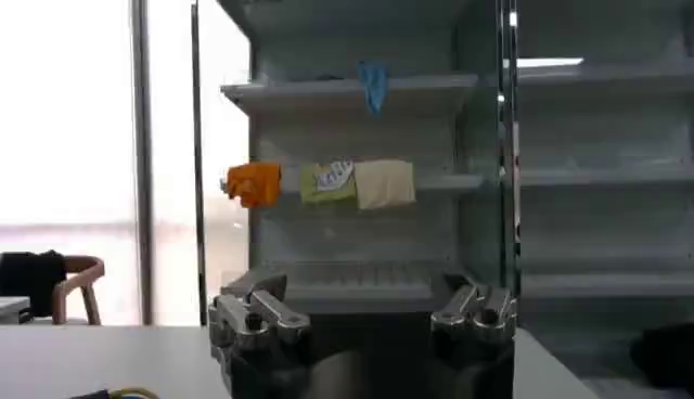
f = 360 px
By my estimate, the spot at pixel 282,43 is 1.64 m from the camera.
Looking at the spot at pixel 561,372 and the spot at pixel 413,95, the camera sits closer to the spot at pixel 561,372.
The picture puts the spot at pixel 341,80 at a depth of 1.25 m.
